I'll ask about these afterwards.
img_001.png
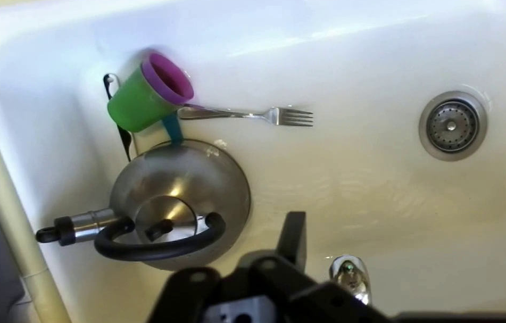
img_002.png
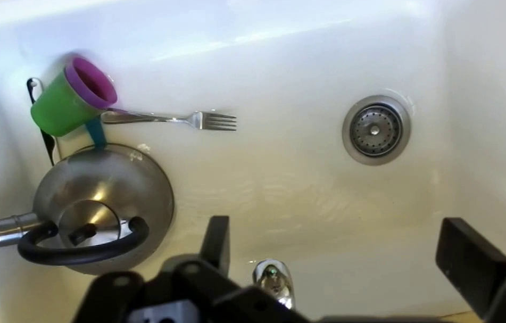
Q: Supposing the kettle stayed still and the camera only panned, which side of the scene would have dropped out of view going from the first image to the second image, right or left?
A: left
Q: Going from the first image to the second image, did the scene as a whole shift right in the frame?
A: no
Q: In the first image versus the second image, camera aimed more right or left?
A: left
